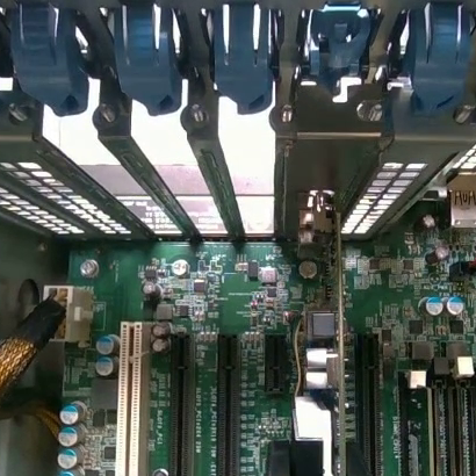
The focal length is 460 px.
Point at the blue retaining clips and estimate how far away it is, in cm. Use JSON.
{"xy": [246, 51], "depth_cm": 9.0}
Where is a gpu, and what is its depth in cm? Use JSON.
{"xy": [318, 383], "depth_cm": 14.5}
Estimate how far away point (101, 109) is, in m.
0.103
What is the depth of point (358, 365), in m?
0.206
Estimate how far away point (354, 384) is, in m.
0.205
